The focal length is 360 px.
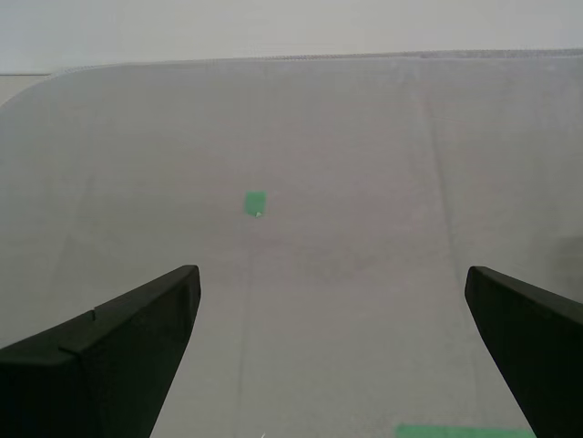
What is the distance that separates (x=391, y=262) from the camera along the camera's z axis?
0.977 ft

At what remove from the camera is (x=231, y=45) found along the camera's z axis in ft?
1.393

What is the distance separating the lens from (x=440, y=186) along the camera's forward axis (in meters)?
0.330

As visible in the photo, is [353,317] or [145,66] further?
[145,66]

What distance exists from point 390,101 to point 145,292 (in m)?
0.360

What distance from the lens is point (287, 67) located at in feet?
1.377

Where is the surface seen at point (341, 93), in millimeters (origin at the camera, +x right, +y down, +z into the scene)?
(47, -141, 394)

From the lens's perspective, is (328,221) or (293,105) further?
(293,105)

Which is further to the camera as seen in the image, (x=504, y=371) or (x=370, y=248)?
(x=370, y=248)

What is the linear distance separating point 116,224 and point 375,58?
0.336 m

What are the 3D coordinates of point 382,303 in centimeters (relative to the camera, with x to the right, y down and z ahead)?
(6.6, 6.4, 28.2)

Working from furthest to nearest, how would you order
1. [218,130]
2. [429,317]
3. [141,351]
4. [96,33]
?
1. [96,33]
2. [218,130]
3. [429,317]
4. [141,351]

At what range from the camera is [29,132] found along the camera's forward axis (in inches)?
15.53

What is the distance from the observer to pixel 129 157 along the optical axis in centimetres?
36.7

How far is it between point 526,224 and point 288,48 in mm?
320

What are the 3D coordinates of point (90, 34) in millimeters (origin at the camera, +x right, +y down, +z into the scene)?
(-245, -221, 418)

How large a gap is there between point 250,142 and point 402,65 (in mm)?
202

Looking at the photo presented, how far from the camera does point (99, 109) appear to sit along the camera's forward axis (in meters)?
0.405

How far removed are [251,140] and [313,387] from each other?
239mm

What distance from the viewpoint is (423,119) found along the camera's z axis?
36.9 centimetres

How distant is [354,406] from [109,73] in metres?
0.453

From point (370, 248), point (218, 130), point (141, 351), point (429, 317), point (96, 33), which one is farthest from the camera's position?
point (96, 33)

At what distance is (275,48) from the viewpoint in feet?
1.399
